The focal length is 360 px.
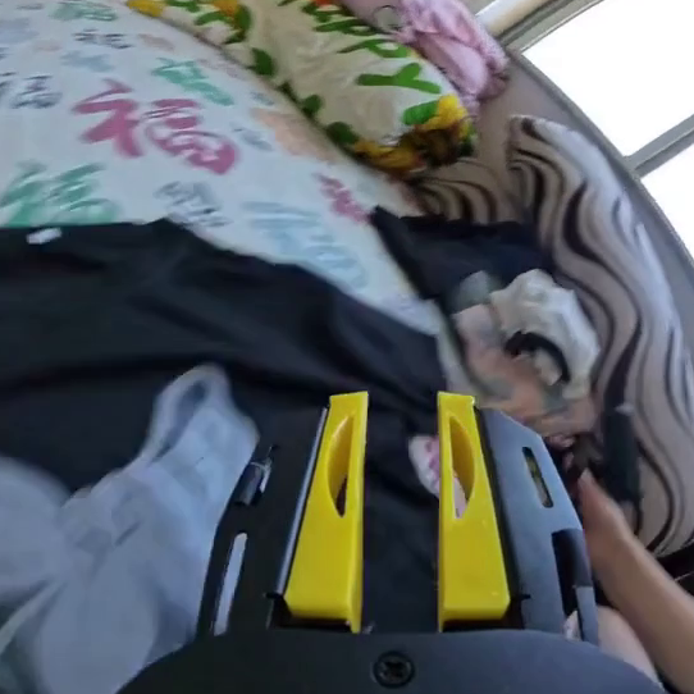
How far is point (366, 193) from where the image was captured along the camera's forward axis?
2.722 feet

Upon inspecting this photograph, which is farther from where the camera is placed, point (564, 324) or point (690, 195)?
point (690, 195)

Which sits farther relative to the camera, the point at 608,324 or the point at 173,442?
the point at 608,324

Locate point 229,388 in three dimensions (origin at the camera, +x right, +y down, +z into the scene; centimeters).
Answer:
(-9.7, 3.2, 29.0)

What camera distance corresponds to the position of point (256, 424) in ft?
0.948

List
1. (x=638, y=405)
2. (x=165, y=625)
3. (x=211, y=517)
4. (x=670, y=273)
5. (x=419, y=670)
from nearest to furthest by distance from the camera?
(x=419, y=670) → (x=165, y=625) → (x=211, y=517) → (x=638, y=405) → (x=670, y=273)

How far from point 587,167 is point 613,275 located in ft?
1.239

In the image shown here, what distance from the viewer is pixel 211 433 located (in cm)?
26.6

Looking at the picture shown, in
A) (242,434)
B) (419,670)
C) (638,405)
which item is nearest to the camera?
(419,670)

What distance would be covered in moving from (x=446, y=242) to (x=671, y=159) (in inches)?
52.65

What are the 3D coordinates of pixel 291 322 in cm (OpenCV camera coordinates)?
(-5.7, -2.6, 36.6)

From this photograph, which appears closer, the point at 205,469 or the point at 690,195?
the point at 205,469

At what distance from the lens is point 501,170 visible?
1045mm

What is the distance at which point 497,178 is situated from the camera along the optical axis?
1.027m

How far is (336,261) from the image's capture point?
54.6cm

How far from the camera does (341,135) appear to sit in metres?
0.883

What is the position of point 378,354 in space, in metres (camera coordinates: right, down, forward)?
(0.037, 0.008, 0.423)

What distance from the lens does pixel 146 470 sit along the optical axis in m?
0.219

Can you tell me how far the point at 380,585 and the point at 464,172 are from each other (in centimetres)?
116.6

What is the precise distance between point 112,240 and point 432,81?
3.200ft

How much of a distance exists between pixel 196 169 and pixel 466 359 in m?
0.547

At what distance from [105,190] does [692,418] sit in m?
1.080

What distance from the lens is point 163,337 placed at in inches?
10.70
